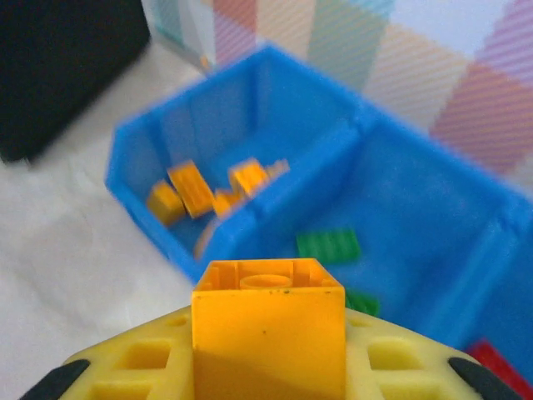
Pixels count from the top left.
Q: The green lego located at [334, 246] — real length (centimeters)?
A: 6.4 centimeters.
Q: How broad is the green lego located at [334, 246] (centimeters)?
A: 3.3 centimeters.
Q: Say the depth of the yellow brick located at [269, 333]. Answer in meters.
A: 0.063 meters.
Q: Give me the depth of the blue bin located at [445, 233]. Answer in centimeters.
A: 33.1 centimeters.
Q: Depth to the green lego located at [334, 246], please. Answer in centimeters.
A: 34.0 centimeters.
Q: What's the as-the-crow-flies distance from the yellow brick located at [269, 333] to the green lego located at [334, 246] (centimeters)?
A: 28.7 centimeters.
